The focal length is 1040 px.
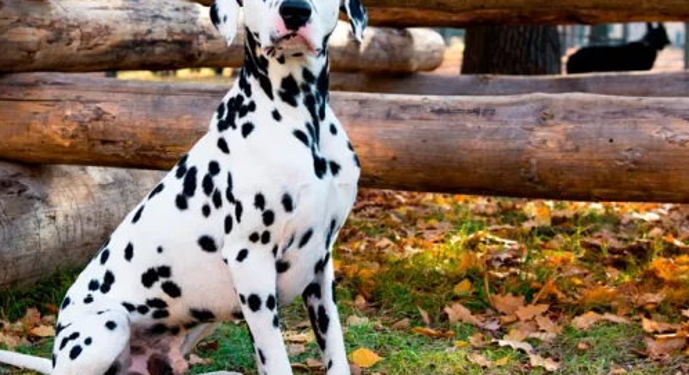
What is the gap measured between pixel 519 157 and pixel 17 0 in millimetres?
2801

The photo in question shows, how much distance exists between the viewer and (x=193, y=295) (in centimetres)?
382

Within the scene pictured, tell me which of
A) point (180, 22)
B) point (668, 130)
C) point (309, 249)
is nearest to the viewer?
point (309, 249)

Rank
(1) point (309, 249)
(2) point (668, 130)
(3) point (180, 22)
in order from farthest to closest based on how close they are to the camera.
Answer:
(3) point (180, 22), (2) point (668, 130), (1) point (309, 249)

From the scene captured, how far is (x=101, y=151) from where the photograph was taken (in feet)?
18.0

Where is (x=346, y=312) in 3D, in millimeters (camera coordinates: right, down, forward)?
(11, 639, 5349)

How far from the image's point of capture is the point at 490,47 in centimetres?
1054

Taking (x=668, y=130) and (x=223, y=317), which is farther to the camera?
(x=668, y=130)

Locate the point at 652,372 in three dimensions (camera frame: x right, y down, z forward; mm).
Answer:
(1312, 790, 4415)

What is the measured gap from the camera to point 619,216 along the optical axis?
7.35 m

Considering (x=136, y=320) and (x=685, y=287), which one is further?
(x=685, y=287)

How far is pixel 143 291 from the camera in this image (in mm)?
3881

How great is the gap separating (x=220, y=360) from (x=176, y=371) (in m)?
0.64

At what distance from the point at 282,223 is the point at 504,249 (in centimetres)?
301

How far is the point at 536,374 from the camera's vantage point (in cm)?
443

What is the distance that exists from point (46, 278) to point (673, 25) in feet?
122

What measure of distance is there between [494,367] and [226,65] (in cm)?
378

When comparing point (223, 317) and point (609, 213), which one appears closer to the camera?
point (223, 317)

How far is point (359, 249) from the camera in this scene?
6.47m

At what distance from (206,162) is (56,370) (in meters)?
0.96

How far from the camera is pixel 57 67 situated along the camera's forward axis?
582cm

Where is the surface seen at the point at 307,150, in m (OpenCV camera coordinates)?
(-0.13, -0.13, 3.58)

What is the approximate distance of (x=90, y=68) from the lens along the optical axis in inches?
238
